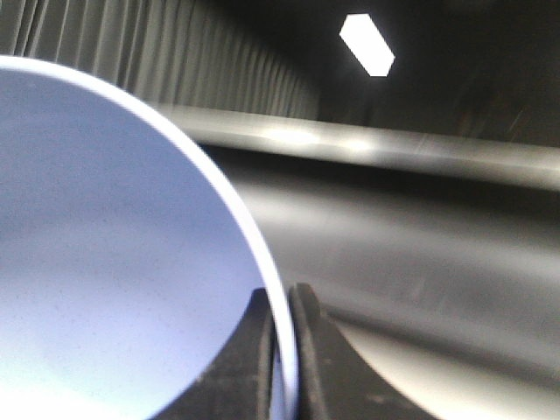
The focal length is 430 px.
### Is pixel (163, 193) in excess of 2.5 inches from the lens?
yep

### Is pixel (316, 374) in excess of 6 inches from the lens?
nope

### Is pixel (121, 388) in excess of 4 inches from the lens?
yep

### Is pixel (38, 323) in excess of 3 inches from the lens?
yep

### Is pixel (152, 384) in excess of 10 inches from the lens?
nope

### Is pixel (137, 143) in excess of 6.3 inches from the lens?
nope

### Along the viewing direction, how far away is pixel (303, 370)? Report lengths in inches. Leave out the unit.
3.0

